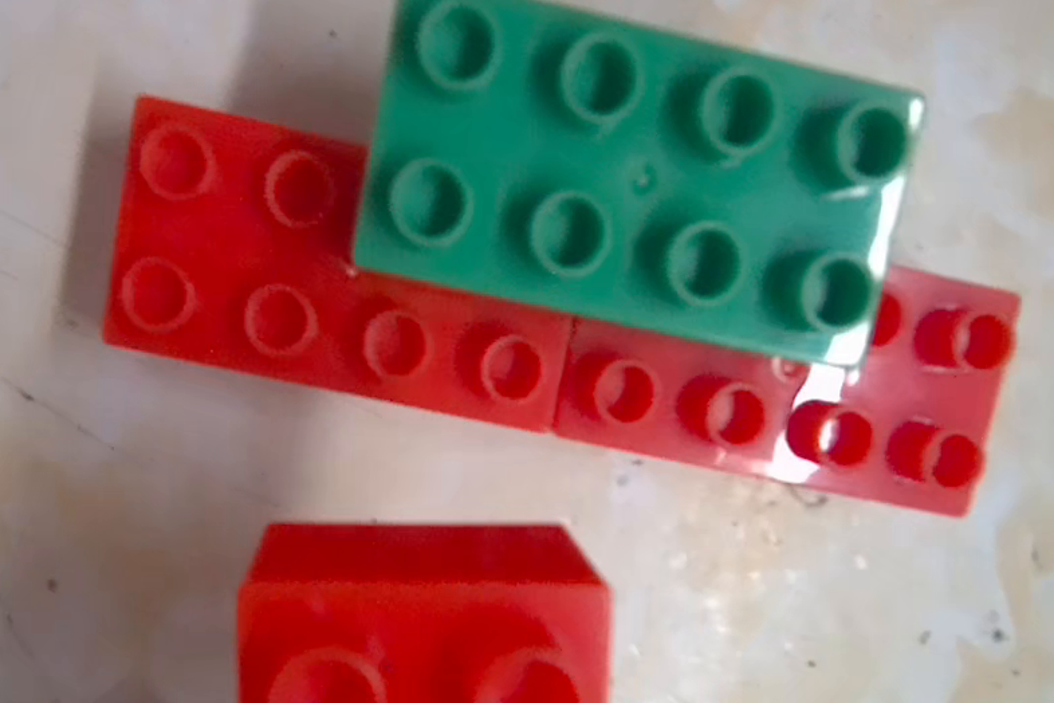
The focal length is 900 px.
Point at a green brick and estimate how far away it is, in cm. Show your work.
Pixel: (626, 173)
Edge pixels: (379, 116), (890, 238)
Span in pixels = √((890 - 379)² + (238 - 116)²) = 525 px
Physical span ≈ 6.1 cm
Depth = focal length × physical span / span in pixels = 900 × 6.1 / 525 = 10.5 cm
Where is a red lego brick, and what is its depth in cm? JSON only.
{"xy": [420, 643], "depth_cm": 7.2}
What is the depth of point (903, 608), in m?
0.154
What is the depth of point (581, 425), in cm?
12.9
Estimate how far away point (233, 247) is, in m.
0.121
